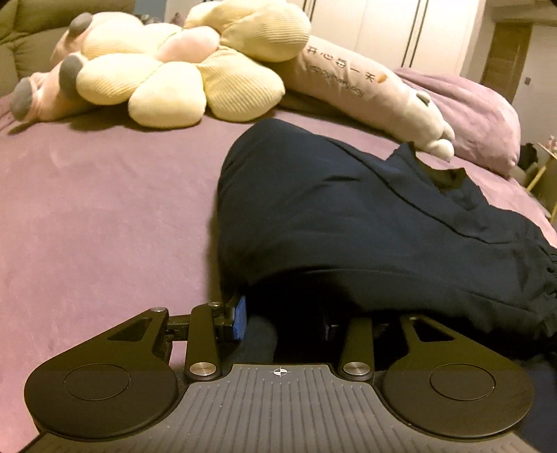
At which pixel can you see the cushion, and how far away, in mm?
(195, 83), 408 mm

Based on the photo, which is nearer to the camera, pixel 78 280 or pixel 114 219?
pixel 78 280

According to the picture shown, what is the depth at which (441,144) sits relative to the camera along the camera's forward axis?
48.9 centimetres

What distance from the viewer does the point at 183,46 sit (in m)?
0.435

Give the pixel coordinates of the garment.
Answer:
[348, 208]

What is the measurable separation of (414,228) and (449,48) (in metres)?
2.115

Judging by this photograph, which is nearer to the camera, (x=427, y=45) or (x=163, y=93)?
(x=163, y=93)

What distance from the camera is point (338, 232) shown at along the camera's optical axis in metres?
0.110

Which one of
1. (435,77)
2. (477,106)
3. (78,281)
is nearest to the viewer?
(78,281)

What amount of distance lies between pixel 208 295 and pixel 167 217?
0.315 ft

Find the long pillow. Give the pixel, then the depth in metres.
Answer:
[366,91], 0.466 metres

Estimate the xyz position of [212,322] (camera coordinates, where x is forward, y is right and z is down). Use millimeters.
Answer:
(87, -24, 33)

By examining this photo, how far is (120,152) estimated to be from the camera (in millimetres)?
310

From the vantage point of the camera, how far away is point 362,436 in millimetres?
38

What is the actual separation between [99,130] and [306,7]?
1832 millimetres

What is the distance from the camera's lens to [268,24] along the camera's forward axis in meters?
0.394

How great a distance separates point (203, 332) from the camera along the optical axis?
0.080 meters

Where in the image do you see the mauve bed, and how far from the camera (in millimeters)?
[104,208], 223 millimeters

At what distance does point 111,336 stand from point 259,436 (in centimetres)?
6.1

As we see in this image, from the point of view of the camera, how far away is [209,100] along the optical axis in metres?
0.442

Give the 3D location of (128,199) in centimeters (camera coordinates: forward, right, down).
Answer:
(23.9, -15.9, -3.3)
